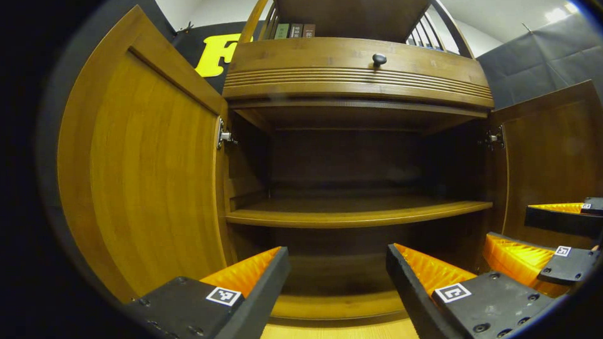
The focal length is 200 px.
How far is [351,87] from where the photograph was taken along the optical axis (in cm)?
30.2

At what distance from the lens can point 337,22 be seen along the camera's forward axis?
0.596 meters

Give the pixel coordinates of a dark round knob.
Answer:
(379, 58)

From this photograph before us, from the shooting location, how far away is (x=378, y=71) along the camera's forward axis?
29.9 cm

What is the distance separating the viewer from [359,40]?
0.310 metres

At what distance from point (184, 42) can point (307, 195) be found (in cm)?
113.5

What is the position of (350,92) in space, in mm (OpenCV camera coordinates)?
(78, -146, 302)

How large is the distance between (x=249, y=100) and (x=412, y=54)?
0.340 metres

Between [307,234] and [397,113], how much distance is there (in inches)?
21.21

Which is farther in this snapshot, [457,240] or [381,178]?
[381,178]

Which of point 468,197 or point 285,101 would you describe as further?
point 468,197

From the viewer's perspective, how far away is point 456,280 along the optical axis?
0.067 metres

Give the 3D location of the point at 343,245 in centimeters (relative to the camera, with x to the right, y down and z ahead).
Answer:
(14.3, 31.2, 66.3)

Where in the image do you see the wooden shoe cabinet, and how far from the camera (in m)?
[354, 79], 0.303 m

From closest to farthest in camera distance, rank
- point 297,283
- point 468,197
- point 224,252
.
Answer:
1. point 224,252
2. point 468,197
3. point 297,283

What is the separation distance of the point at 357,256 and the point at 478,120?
0.633 metres

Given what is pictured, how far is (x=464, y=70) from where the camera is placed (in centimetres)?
27.1

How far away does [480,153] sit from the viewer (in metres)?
0.317

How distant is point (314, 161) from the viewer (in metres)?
0.670
